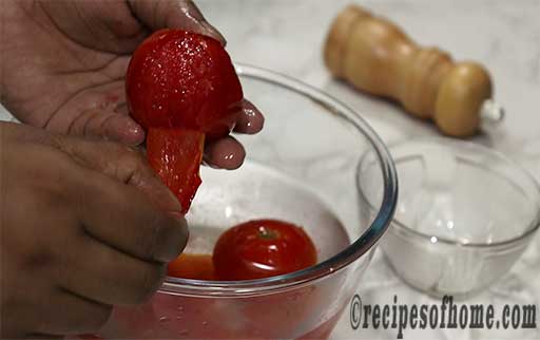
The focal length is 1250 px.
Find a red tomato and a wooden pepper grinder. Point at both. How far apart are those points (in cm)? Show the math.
Red tomato: at (180, 101), depth ≈ 64.1 cm
Wooden pepper grinder: at (409, 73), depth ≈ 91.5 cm
Difference in the image plane ≈ 15.2 cm
Depth difference = 91.5 - 64.1 = 27.4 cm
Total distance = √(difference in the image plane² + depth difference²) = √(15.2² + 27.4²) = 31.3 cm
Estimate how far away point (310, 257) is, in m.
0.728
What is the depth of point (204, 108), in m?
0.642
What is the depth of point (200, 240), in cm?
76.0
